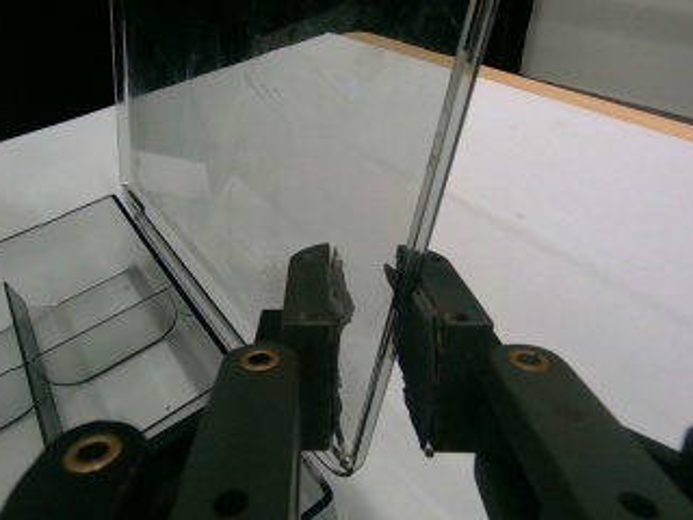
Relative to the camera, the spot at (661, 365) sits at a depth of 18.1 centimeters.
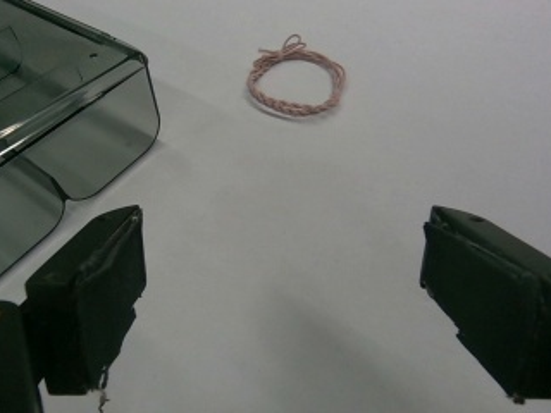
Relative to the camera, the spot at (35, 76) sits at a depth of 22.2 centimeters.
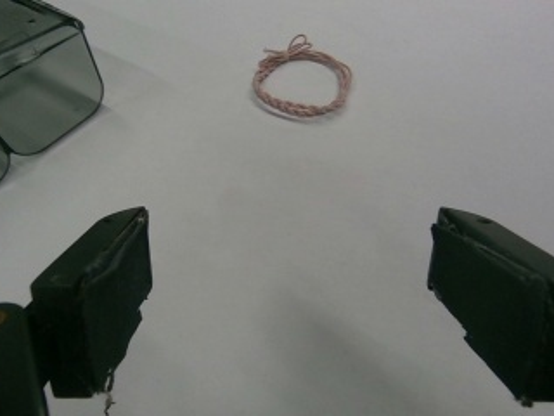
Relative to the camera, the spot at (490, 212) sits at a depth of 17.4 centimeters.
